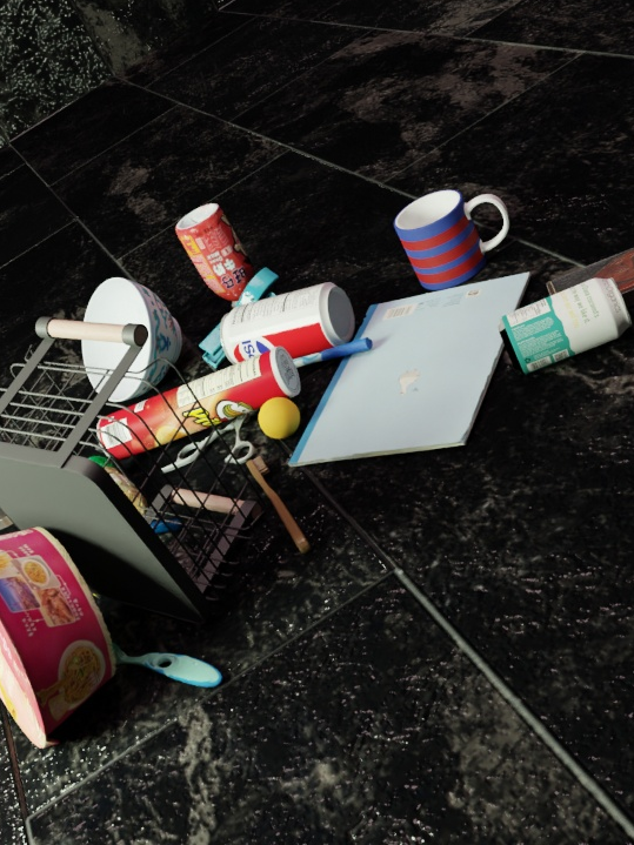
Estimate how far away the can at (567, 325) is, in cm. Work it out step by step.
Edges: (510, 345), (624, 300)
True size parallel to the image plane: about 10.5 cm
Size in the image = sqrt((624 - 510)^2 + (345 - 300)^2) = 123 px
Focal length: about 1080 px
Distance from the camera = focal length * true size / size in the image = 1080 * 10.5 / 123 = 92.2 cm
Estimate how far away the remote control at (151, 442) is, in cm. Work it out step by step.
Edges: (97, 434), (187, 436)
True size parallel to the image plane: about 9.8 cm
Size in the image = sqrt((187 - 97)^2 + (436 - 434)^2) = 90 px
Distance from the camera = focal length * true size / size in the image = 1080 * 9.8 / 90 = 117.6 cm
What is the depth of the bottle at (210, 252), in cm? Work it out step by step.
Edges: (190, 210), (241, 296)
True size parallel to the image plane: about 11.7 cm
Size in the image = sqrt((241 - 190)^2 + (296 - 210)^2) = 100 px
Distance from the camera = focal length * true size / size in the image = 1080 * 11.7 / 100 = 126.4 cm
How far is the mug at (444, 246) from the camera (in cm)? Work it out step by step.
Edges: (394, 227), (509, 227)
True size parallel to the image plane: about 11.9 cm
Size in the image = 509 - 394 = 115 px
Distance from the camera = focal length * true size / size in the image = 1080 * 11.9 / 115 = 111.8 cm
